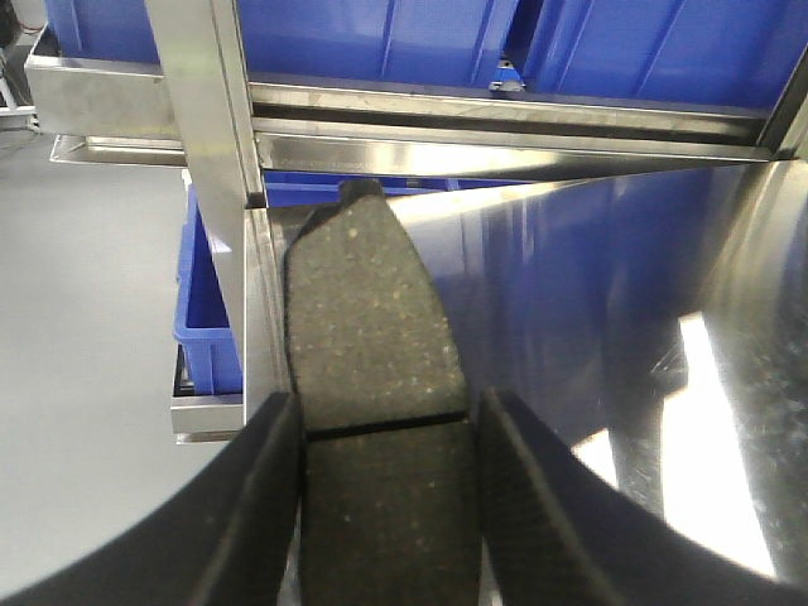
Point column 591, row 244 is 0.0 centimetres above the countertop.
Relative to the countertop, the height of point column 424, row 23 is 13.0 centimetres.
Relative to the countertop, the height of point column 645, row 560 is 30.6 centimetres.
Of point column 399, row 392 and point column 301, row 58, point column 301, row 58 is lower.
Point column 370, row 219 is 29.0 centimetres above the countertop.
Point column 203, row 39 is 16.5 centimetres above the countertop.
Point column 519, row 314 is 0.0 centimetres above the countertop.
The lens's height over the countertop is 37.0 centimetres.
